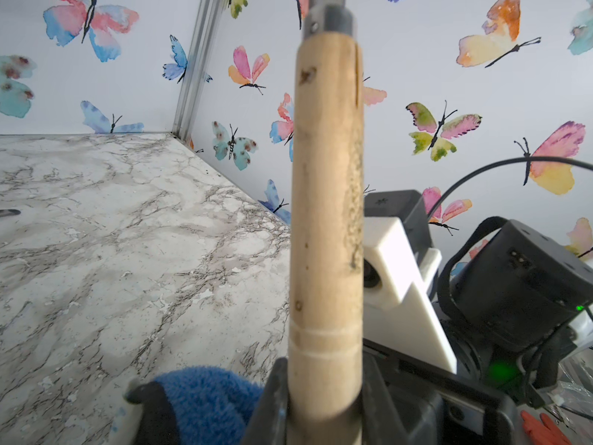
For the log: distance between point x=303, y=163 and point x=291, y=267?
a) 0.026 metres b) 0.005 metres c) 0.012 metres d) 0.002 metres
a
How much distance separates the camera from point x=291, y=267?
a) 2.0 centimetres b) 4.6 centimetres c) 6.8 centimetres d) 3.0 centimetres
c
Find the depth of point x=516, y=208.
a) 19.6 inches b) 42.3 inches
a
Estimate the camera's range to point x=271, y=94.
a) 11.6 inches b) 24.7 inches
b
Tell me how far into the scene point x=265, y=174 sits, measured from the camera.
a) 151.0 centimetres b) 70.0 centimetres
b
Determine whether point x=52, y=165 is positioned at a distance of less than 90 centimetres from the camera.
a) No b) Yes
b
